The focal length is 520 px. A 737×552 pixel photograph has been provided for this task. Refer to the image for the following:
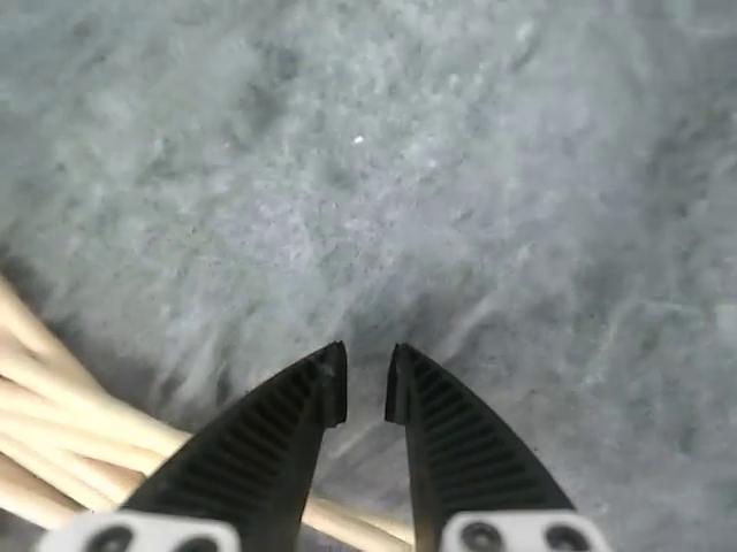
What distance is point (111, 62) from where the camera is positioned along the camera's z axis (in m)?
0.12

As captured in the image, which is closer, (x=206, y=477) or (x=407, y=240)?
(x=206, y=477)

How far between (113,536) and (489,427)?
0.07m

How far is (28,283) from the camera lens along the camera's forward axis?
136 mm

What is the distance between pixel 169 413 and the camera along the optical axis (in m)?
0.14

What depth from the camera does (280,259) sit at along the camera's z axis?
5.29 inches

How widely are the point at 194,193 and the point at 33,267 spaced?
4.7 centimetres

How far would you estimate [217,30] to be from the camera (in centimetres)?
12.4

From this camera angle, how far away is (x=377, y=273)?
0.14m

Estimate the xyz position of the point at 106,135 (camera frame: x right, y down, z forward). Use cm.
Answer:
(-6.3, -3.3, 12.8)

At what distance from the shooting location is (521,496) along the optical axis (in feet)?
0.27

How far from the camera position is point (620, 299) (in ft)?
0.44

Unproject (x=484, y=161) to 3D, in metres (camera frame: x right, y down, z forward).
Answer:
(0.030, -0.027, 0.129)

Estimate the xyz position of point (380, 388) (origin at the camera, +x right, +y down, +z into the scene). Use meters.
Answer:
(0.005, 0.031, 0.139)

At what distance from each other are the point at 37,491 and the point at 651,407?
168 millimetres

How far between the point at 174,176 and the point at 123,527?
0.276ft

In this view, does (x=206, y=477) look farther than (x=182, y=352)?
No

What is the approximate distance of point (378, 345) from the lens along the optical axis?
13.8 cm

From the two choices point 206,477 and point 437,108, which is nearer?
point 206,477

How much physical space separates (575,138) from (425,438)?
8.1 cm

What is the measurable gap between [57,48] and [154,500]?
0.349 ft
